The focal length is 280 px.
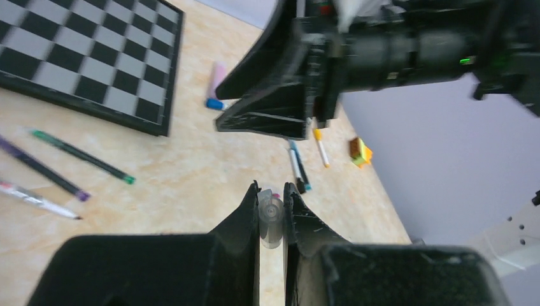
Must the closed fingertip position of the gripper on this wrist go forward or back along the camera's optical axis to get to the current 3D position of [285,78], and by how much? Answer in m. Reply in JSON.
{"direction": "forward", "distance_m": 0.036}

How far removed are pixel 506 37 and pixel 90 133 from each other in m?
0.42

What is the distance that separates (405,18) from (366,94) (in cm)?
75.9

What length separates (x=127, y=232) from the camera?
316 mm

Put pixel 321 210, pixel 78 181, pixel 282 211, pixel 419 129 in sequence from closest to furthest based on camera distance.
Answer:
pixel 282 211 → pixel 78 181 → pixel 321 210 → pixel 419 129

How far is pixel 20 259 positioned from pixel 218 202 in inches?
8.83

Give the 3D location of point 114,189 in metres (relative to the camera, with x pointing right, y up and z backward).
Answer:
(-0.192, -0.044, -0.329)

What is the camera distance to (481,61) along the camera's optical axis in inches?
8.02

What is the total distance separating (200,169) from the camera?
0.42 m

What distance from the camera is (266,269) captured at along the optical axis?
1.358 ft

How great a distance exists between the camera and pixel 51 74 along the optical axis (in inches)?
12.78

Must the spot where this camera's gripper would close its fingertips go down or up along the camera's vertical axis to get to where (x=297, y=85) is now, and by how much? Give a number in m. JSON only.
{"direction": "up", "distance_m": 0.068}

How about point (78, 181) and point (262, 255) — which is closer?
point (78, 181)

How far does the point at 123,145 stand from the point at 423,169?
0.78m

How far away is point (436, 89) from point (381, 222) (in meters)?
0.41

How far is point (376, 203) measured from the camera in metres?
0.74

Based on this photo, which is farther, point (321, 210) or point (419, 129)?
point (419, 129)

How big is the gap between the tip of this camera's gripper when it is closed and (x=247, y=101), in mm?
90

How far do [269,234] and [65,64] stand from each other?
1.228 feet

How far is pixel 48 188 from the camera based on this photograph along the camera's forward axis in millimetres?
286

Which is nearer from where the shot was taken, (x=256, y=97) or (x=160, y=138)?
(x=256, y=97)

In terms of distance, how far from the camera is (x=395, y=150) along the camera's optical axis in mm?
863

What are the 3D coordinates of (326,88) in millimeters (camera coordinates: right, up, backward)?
(38, 47, -200)

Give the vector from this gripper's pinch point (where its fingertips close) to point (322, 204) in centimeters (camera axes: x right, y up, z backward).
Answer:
(10.2, -9.1, -43.7)

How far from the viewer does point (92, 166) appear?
324 mm

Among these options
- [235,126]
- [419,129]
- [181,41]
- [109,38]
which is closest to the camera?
[235,126]

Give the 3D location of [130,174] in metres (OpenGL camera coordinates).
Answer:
(-0.184, -0.028, -0.349)
